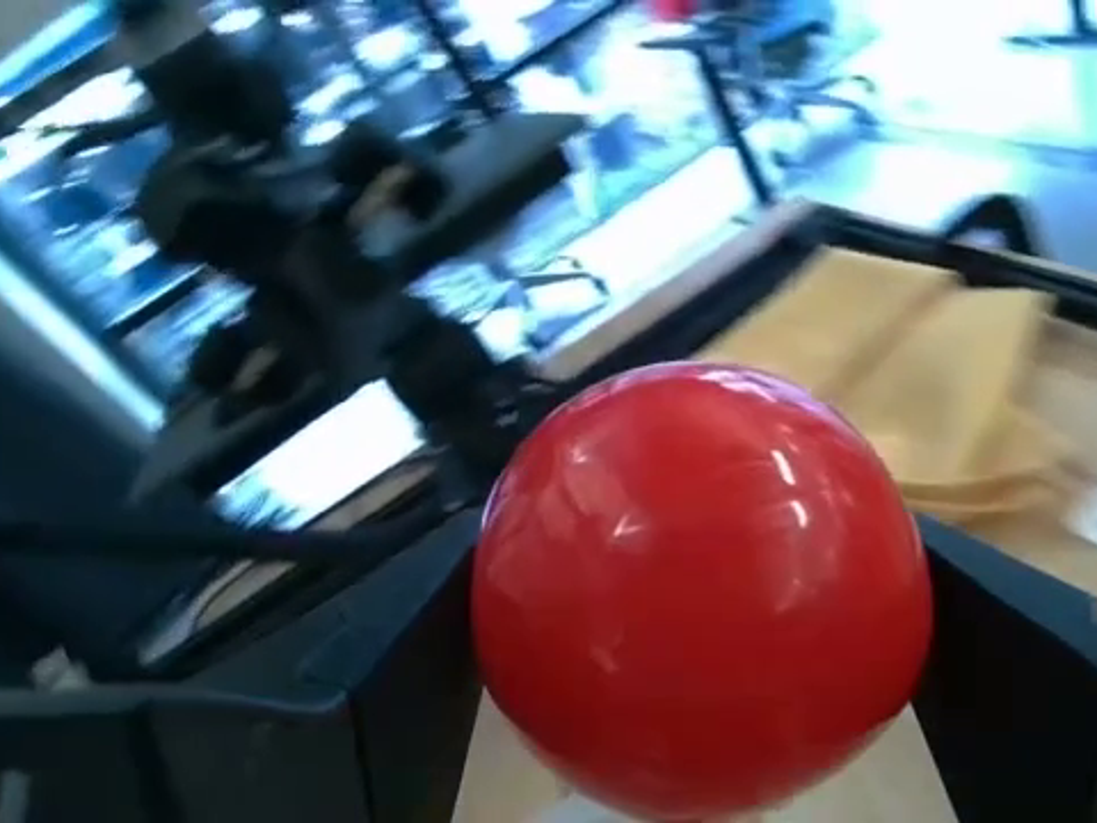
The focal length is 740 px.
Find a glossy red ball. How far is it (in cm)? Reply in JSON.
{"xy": [705, 584], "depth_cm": 7.8}
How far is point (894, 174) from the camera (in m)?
3.289
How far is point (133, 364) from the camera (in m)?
3.191
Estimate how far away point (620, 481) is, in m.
0.084
